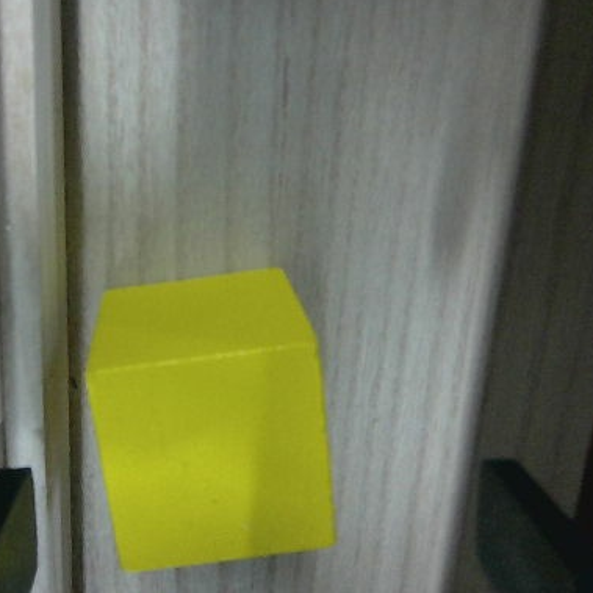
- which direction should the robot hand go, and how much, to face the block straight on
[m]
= 0.011 to the left, then 0.028 up
